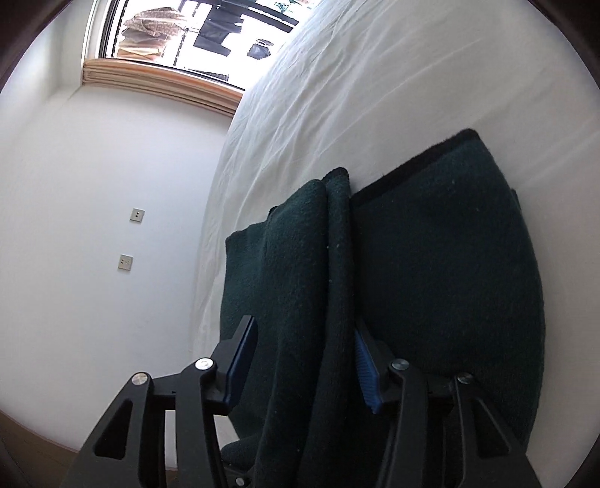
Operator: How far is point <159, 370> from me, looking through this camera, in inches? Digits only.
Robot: 43.1
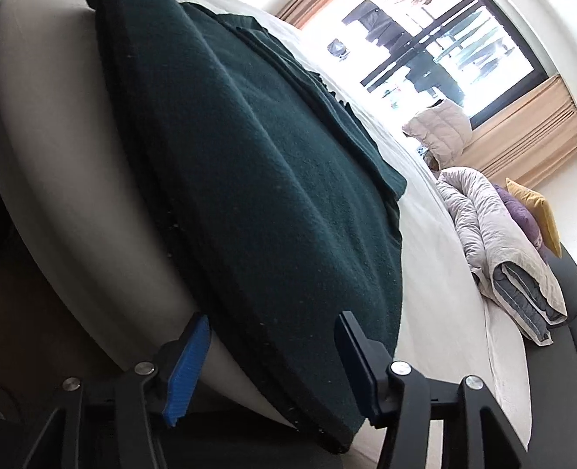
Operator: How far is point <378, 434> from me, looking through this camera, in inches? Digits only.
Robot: 6.2
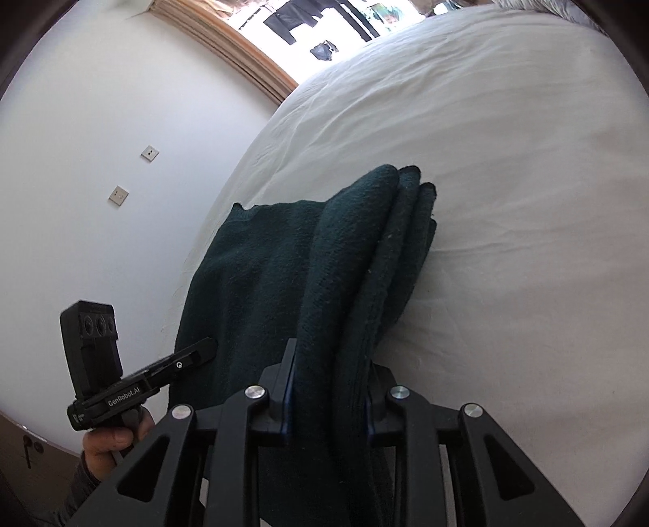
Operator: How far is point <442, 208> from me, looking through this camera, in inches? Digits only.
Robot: 7.0
